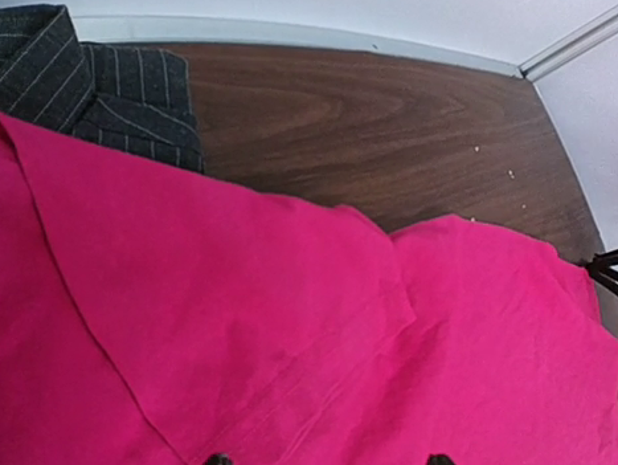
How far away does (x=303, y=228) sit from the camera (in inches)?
8.23

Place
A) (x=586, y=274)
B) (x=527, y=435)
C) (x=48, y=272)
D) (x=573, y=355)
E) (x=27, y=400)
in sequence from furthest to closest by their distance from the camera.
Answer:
1. (x=586, y=274)
2. (x=573, y=355)
3. (x=527, y=435)
4. (x=48, y=272)
5. (x=27, y=400)

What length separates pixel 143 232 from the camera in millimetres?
153

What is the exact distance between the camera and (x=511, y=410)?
0.978 ft

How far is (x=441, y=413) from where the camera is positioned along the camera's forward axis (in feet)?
0.834

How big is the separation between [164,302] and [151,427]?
0.044m

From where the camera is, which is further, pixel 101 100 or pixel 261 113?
pixel 261 113

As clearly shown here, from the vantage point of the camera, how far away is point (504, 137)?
442 millimetres

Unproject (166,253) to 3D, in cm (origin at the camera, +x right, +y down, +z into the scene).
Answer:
(-5.2, 0.8, 15.7)

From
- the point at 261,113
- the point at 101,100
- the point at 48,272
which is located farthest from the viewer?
the point at 261,113

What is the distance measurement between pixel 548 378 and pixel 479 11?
0.365 metres

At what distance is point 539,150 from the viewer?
19.48 inches

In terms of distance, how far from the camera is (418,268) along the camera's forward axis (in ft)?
0.899

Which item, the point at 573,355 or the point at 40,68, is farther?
the point at 573,355

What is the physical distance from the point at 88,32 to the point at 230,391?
21.6cm

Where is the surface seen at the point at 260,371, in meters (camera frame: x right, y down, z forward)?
(-0.019, 0.054, 0.169)

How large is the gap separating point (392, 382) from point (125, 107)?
7.99 inches

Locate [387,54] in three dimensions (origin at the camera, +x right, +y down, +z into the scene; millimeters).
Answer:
(67, -155, 363)

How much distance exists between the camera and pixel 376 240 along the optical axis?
24.2cm

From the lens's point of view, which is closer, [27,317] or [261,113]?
[27,317]

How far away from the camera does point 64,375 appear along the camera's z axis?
120 millimetres

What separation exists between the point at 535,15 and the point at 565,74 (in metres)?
0.166

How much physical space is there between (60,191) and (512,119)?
1.582 ft
